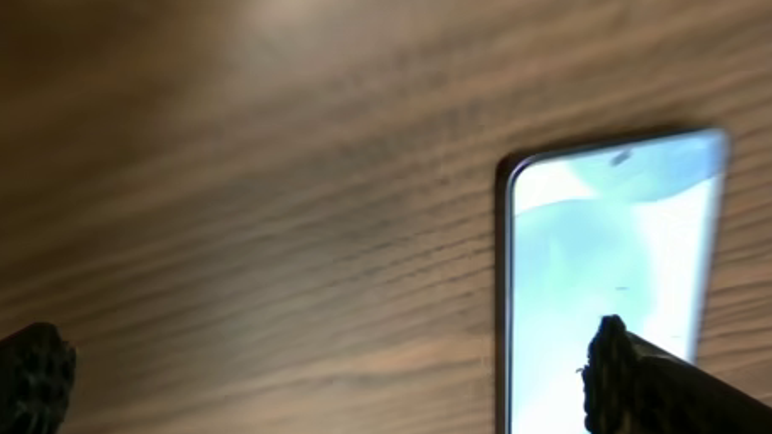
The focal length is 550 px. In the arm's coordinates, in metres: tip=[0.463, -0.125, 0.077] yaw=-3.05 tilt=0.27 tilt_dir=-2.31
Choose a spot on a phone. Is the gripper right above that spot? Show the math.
Phone: pixel (608, 206)
Where the gripper would land: (282, 209)
Error right in the image ≈ 0.108 m
Error up in the image ≈ -0.005 m
Image right, in the arm's axes = (cos(yaw), sin(yaw)) = (cos(-3.05), sin(-3.05)) = (-0.996, -0.091)
Image up, in the arm's axes = (-sin(yaw), cos(yaw)) = (0.091, -0.996)
Move = error right × image right + error up × image up = 0.108 × (-0.996, -0.091) + (-0.005) × (0.091, -0.996) = (-0.108, -0.005) m
New position = tip + move = (0.463, -0.125) + (-0.108, -0.005) = (0.355, -0.130) m
Distance to move = √((-0.108)² + (-0.005)²) = 0.108 m
Lined up (within 0.02 m)? 0.108 ≥ 0.02, so no
